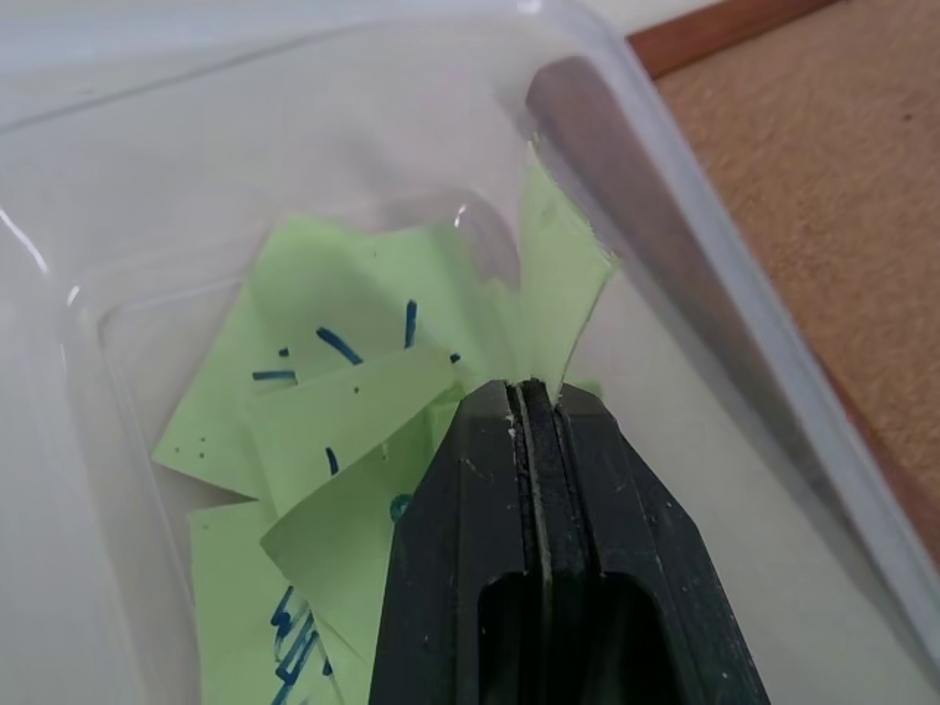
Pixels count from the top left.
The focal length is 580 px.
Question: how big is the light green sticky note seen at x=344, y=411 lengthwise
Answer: Maybe 4.4 cm.

